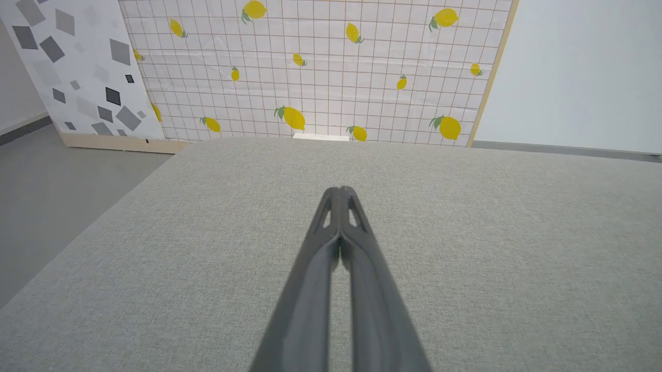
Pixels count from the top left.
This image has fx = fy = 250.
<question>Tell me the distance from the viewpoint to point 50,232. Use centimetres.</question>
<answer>76.6cm</answer>
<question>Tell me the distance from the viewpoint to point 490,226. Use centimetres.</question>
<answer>28.1cm</answer>
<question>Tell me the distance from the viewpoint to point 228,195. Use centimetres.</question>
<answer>33.5cm</answer>
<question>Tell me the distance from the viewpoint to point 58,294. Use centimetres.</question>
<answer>22.5cm</answer>
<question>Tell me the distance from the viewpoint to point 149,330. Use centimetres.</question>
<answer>19.7cm</answer>
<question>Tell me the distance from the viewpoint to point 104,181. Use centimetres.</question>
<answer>98.0cm</answer>
